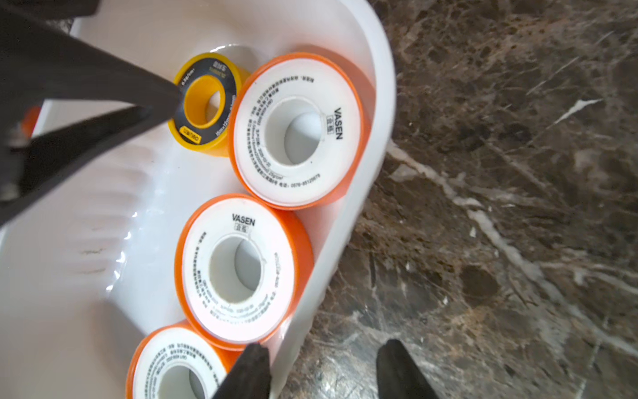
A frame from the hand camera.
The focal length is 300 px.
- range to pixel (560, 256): 130 mm
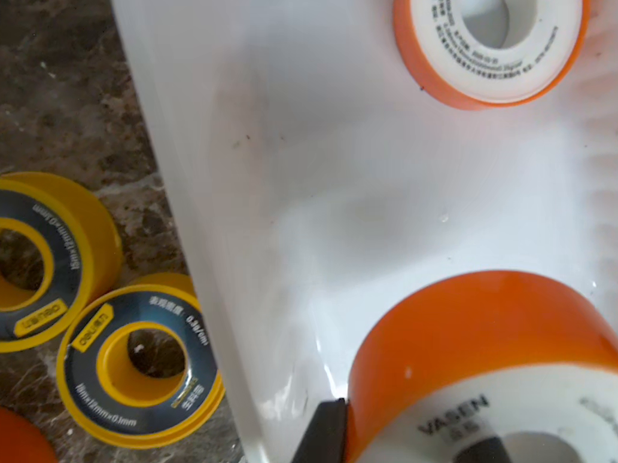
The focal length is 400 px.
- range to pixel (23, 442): 178 mm
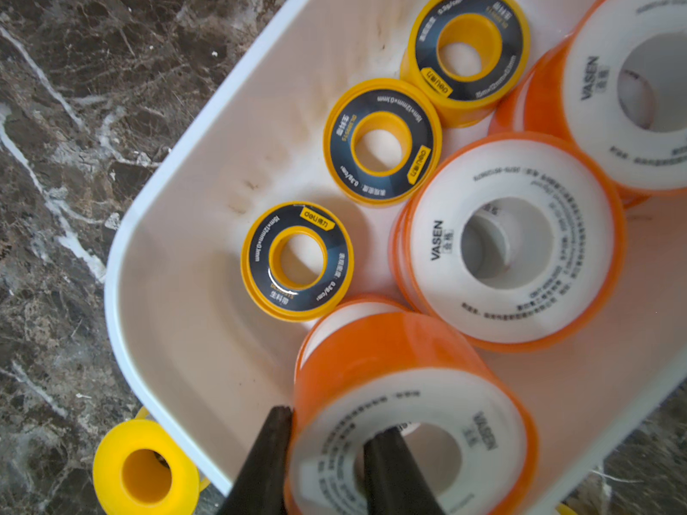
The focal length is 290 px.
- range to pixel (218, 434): 107 mm
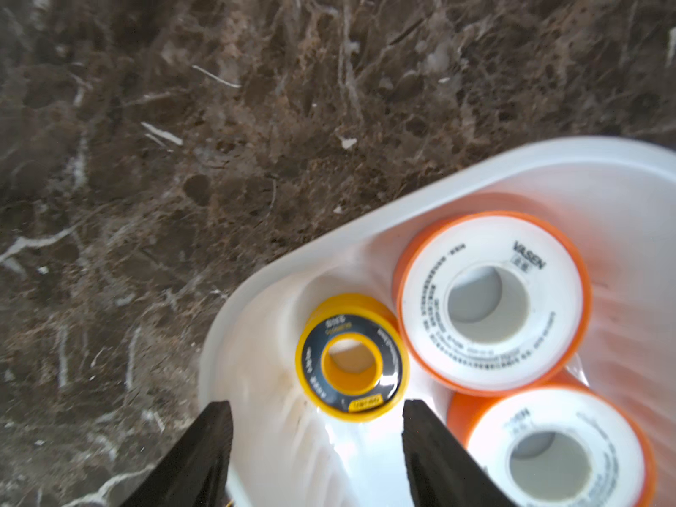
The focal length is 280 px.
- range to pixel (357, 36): 137 mm
